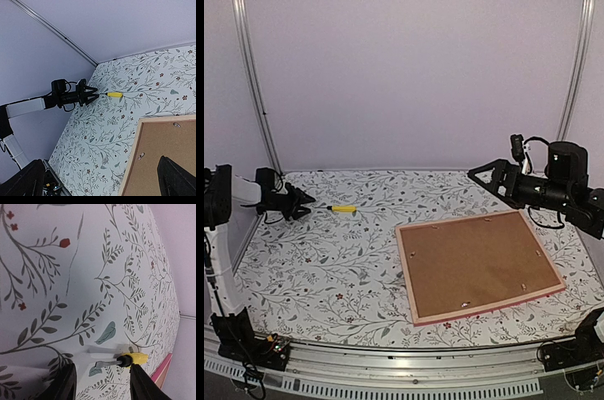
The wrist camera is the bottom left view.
### How far is the yellow-handled screwdriver at 134,359 from where the fingertips are? Give it in centimetres. No need to be exact. Number only.
8

